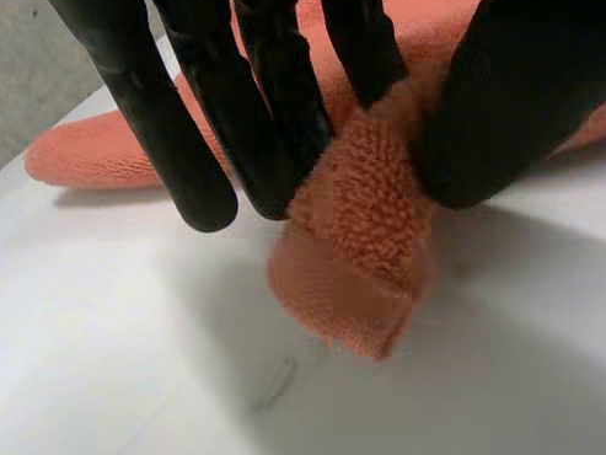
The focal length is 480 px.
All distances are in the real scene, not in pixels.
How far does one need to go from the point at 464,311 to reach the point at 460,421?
2.6 cm

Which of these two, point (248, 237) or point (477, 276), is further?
point (248, 237)

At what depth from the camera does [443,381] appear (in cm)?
10.3

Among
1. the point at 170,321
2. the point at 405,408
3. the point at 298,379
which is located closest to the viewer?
the point at 405,408

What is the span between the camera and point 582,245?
10.7 centimetres

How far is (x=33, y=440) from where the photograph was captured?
0.167 metres

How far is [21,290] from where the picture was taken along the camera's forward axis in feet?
0.866

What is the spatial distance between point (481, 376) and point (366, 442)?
28 millimetres

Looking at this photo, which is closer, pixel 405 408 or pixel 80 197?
pixel 405 408

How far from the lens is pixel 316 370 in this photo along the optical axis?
0.401ft

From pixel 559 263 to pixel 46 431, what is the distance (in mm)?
168

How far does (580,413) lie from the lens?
8.5 centimetres

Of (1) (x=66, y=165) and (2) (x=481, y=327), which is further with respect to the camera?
(1) (x=66, y=165)

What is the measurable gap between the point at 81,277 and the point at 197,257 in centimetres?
7.8

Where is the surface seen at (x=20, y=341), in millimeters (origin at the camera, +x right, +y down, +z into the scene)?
(-126, 51, 223)

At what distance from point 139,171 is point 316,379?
0.546ft

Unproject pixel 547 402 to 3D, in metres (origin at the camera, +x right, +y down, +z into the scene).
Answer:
(0.047, 0.034, 0.090)

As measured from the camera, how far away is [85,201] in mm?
311

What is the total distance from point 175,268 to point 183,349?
45 mm

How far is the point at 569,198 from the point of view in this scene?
0.382 ft

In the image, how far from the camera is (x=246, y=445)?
0.119 m

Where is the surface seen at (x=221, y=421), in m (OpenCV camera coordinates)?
(-0.021, 0.051, 0.128)

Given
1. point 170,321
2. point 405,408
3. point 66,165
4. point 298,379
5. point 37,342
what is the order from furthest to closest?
point 66,165
point 37,342
point 170,321
point 298,379
point 405,408
